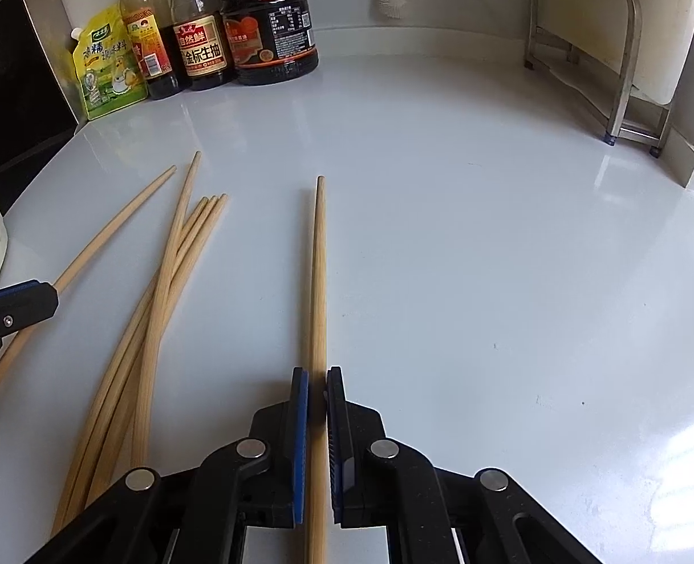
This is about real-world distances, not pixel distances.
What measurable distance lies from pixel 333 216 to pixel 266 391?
0.103 m

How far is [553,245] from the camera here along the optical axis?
0.559ft

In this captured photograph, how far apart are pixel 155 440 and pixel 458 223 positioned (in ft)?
0.597

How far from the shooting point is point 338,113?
27.7 cm

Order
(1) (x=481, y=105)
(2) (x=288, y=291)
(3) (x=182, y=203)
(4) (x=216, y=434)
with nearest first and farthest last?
(4) (x=216, y=434) → (2) (x=288, y=291) → (3) (x=182, y=203) → (1) (x=481, y=105)

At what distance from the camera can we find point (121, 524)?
4.4 cm

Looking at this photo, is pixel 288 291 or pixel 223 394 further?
pixel 288 291

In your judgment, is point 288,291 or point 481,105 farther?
point 481,105

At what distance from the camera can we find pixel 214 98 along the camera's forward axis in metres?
0.345

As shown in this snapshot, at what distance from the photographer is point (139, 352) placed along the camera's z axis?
0.142 metres

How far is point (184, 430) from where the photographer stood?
0.121 m

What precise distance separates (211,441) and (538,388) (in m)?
0.132

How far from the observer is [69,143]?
36.7 centimetres

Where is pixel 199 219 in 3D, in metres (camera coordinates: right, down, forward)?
(-0.088, -0.038, 0.196)

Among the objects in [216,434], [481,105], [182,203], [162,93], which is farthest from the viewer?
[162,93]

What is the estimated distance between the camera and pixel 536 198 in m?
0.195

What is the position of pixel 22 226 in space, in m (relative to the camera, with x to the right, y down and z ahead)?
(-0.331, -0.064, 0.242)

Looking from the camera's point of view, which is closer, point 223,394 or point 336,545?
point 336,545

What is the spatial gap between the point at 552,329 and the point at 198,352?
160 millimetres

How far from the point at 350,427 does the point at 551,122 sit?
321 millimetres

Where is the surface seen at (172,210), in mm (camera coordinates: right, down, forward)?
(-116, -50, 212)

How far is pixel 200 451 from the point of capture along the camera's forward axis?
0.116 m

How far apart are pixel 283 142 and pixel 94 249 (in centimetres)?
15.8
